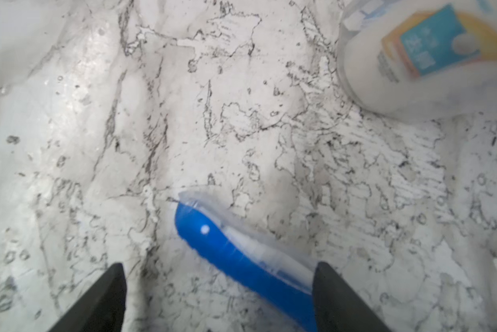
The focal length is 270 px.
**Depth reading at the toothbrush seen at (208,240)?**
~0.105m

**What side-to-side motion aligns the claw with the toothbrush seen at (208,240)?**
0.006m to the left

